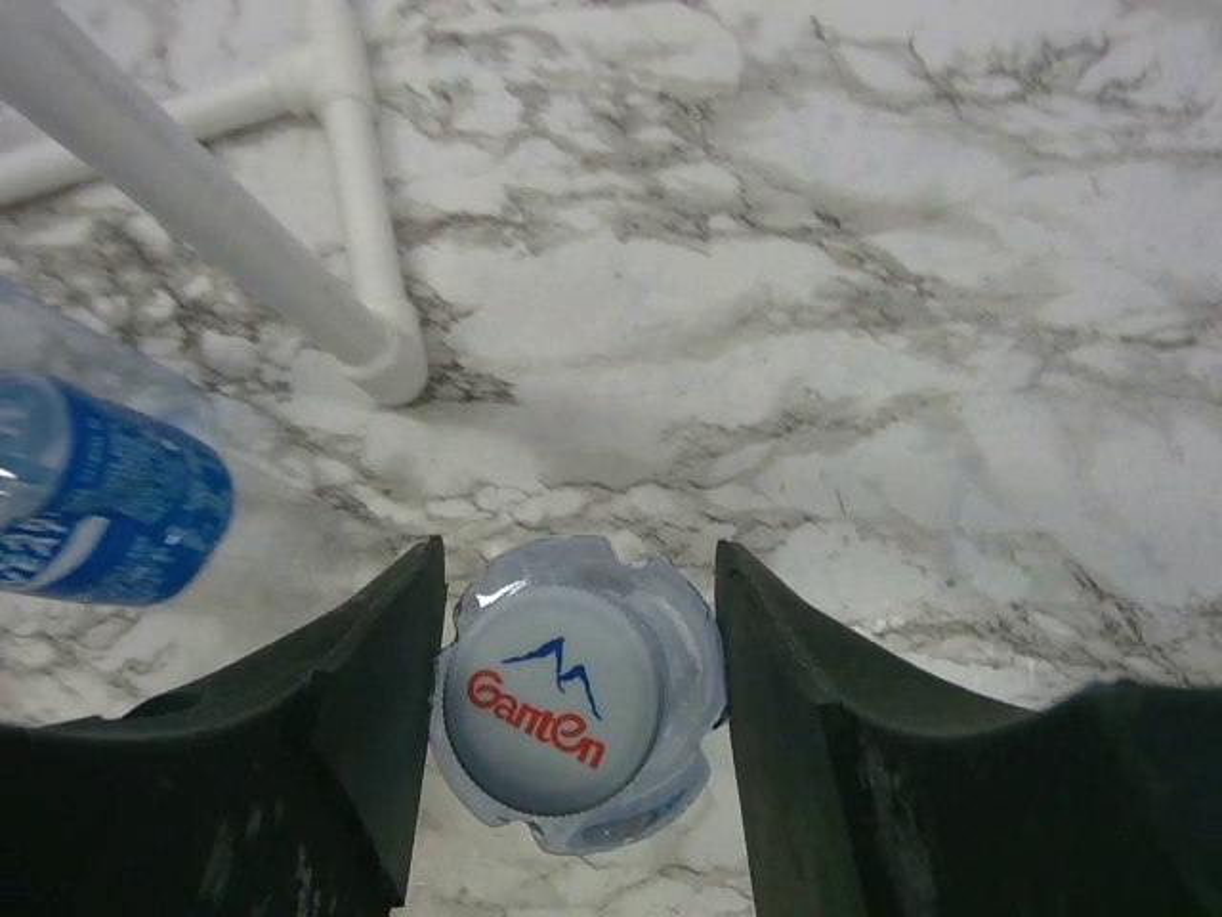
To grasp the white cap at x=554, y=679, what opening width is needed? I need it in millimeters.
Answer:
34 millimeters
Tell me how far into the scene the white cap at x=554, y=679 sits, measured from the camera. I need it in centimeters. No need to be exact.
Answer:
12 centimeters
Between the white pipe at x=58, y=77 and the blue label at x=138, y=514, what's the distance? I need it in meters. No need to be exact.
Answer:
0.12 meters
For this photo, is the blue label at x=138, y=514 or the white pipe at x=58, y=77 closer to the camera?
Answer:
The white pipe
